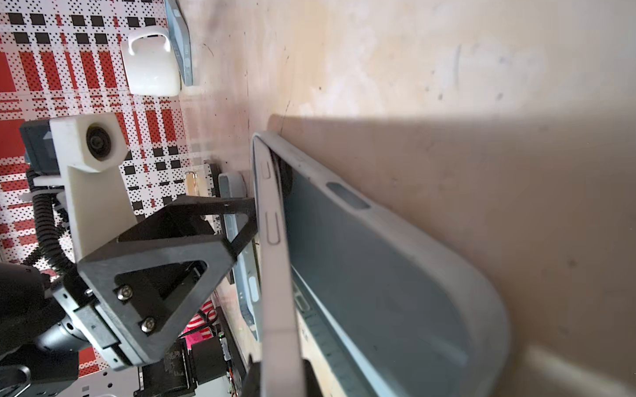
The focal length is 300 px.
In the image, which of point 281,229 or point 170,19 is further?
point 170,19

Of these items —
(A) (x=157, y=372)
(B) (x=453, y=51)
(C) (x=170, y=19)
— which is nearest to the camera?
(B) (x=453, y=51)

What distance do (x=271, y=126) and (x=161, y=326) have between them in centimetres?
12.2

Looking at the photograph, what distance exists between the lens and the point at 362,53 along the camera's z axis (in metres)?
0.093

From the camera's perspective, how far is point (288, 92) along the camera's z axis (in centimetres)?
14.1

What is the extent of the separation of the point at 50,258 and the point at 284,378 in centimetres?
17.3

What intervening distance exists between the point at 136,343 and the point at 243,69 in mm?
171

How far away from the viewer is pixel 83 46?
0.576 m

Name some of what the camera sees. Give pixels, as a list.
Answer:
- pale phone case (402,301)

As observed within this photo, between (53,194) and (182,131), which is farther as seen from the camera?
(182,131)

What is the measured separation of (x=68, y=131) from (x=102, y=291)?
0.278 ft

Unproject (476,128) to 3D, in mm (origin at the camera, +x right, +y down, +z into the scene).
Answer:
(32, -13, 66)

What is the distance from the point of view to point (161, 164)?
683 millimetres

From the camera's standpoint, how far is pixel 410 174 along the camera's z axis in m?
0.084

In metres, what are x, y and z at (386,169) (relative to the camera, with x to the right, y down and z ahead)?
(0.020, -0.008, 0.092)

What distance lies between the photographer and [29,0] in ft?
1.719

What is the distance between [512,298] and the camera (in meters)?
0.066

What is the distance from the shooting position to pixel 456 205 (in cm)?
7.3
